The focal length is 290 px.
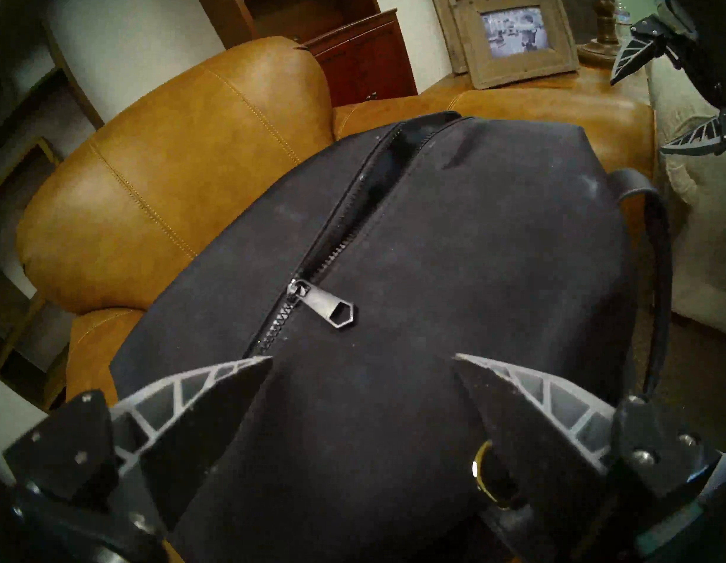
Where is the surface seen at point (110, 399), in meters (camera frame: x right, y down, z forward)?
(-0.315, 0.148, 0.300)

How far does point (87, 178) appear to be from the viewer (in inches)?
16.71

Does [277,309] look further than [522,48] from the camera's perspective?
No

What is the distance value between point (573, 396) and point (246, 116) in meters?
0.660

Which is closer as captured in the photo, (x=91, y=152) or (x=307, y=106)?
(x=91, y=152)

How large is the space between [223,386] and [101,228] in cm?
55.8

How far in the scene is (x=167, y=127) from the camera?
0.480m

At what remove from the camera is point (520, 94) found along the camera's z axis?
0.442 m

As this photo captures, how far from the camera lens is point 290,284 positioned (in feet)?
0.455

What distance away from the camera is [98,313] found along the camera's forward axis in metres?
0.482

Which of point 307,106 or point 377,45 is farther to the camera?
point 377,45

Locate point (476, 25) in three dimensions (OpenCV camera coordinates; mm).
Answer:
(274, -620, 588)

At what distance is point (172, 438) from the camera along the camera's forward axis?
0.061 meters

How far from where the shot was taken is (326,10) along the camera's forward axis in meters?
1.483

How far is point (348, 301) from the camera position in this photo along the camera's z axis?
5.12 inches

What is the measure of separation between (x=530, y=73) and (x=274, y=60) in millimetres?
620

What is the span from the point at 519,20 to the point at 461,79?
228 mm

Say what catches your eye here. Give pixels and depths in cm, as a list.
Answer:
- zipper [313, 253]: 14.7 cm
